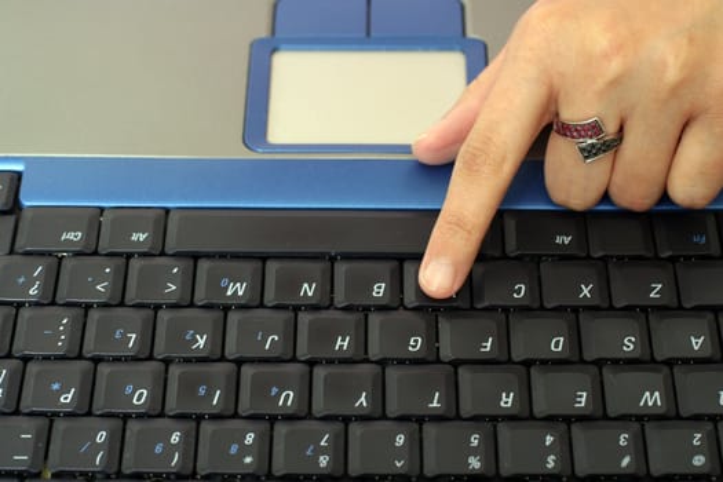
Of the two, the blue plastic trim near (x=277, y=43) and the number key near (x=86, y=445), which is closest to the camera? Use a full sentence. Of the blue plastic trim near (x=277, y=43) and the number key near (x=86, y=445), the shallower in depth is the number key.
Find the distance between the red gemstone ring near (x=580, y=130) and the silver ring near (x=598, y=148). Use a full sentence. As the crow flies, the red gemstone ring near (x=580, y=130) to the silver ring near (x=598, y=148) is 0.7 cm.
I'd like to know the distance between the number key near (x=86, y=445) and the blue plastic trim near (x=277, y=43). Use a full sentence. The real-world distance between the number key near (x=86, y=445) and the blue plastic trim near (x=277, y=43) is approximately 12.6 cm.
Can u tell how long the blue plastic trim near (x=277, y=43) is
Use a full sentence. The estimated length of the blue plastic trim near (x=277, y=43) is 7.0 cm.
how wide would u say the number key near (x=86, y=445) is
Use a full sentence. The real-world width of the number key near (x=86, y=445) is close to 1.8 cm.
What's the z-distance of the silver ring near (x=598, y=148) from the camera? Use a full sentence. Relative to the camera, the silver ring near (x=598, y=148) sits at a depth of 29.4 cm.
